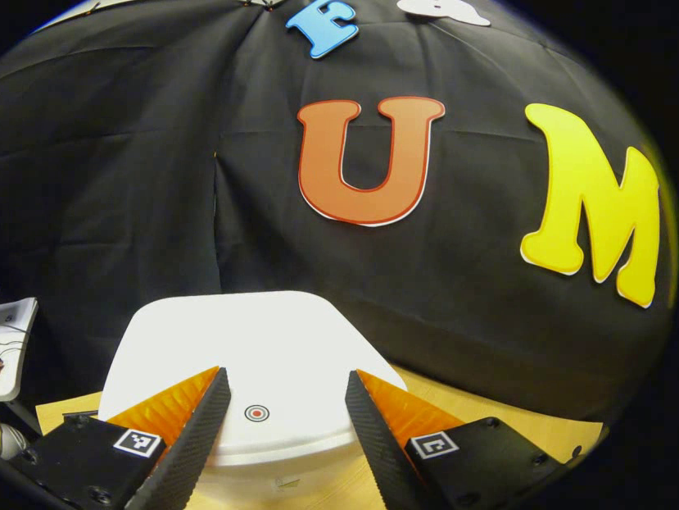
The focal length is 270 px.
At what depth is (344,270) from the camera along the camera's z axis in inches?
19.88

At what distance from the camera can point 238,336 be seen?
7.28 inches

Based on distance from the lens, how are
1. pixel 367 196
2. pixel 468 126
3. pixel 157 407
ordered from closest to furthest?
pixel 157 407
pixel 468 126
pixel 367 196

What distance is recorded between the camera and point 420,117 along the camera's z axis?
376 millimetres

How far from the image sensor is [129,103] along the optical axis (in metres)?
0.41

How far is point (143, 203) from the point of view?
0.54m

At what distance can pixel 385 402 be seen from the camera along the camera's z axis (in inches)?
4.21

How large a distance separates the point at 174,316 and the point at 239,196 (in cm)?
49.5

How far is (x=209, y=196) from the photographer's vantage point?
25.23 inches

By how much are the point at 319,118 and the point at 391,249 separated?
13.26 inches

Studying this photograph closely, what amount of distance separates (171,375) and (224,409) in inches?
1.95

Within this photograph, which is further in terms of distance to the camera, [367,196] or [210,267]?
[210,267]

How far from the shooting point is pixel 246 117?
558mm

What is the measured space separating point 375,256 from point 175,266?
0.55 meters

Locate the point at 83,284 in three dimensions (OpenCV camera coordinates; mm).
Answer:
(-736, 81, 482)

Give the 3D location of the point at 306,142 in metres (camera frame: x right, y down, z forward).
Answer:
(-0.059, -0.270, 0.502)

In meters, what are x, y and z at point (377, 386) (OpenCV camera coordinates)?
(0.023, 0.080, 0.126)

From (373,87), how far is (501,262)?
416mm

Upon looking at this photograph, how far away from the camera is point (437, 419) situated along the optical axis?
8.7cm

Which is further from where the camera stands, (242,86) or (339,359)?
(242,86)

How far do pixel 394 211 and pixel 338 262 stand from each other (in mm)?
158

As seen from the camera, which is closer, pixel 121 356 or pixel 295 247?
pixel 121 356

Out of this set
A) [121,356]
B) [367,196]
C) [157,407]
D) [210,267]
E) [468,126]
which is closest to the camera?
[157,407]
